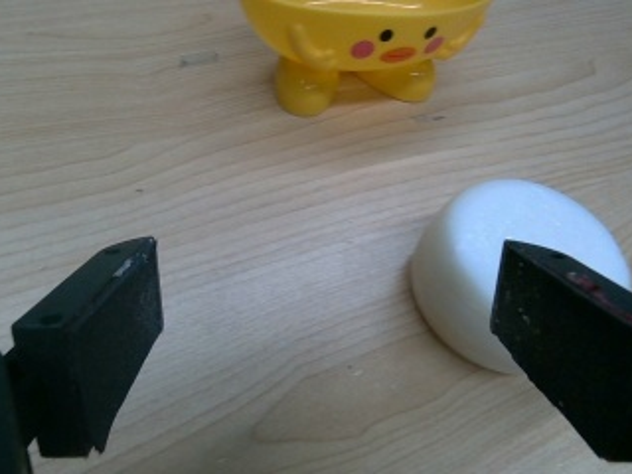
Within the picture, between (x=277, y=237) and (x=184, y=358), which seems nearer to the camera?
(x=184, y=358)

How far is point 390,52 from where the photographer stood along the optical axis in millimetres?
185

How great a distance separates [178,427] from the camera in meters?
0.127

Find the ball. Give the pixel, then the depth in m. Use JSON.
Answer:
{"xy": [465, 265], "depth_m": 0.136}

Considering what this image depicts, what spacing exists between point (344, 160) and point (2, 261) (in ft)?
0.472

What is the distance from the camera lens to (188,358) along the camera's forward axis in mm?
139

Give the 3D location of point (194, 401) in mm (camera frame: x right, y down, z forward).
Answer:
(-38, 52, 132)

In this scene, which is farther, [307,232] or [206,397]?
[307,232]

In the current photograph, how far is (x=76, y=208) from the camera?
16.2 cm

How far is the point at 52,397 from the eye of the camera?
0.200 feet

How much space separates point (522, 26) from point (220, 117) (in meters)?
0.228

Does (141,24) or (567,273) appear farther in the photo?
(141,24)

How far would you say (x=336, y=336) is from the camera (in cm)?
15.3

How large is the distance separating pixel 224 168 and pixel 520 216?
11.7 cm

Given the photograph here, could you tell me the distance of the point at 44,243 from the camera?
0.151 metres

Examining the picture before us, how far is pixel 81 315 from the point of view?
2.47 inches

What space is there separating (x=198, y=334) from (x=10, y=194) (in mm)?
96

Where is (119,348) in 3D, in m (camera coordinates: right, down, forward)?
(-0.034, 0.019, 0.072)
